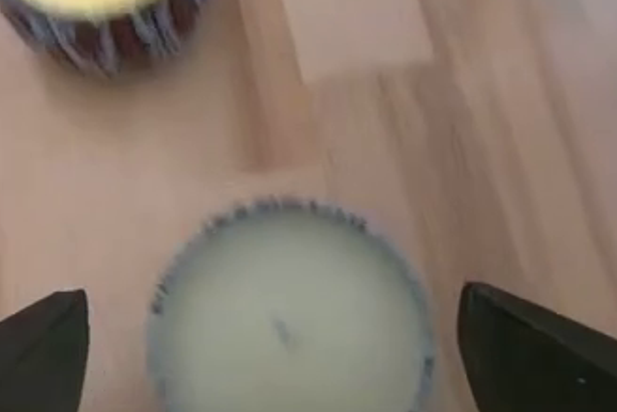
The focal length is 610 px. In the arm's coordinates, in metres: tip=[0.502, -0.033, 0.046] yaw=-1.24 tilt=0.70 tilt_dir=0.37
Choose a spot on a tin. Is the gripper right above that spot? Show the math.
Tin: pixel (286, 339)
Going straight down, the gripper lands at: (272, 329)
Offset right in the picture ≈ 0.003 m
Offset up in the picture ≈ -0.002 m
Picture right, in the arm's axes = (cos(yaw), sin(yaw)) = (cos(-1.24), sin(-1.24)) = (0.325, -0.946)
Picture up, in the arm's axes = (-sin(yaw), cos(yaw)) = (0.946, 0.325)
Move = offset right × picture right + offset up × picture up = 0.003 × (0.325, -0.946) + (-0.002) × (0.946, 0.325) = (-0.001, -0.003) m
New position = tip + move = (0.502, -0.033) + (-0.001, -0.003) = (0.501, -0.036) m
Length of the move = √((-0.001)² + (-0.003)²) = 0.003 m
Lined up (within 0.02 m)? 0.003 < 0.02, so yes
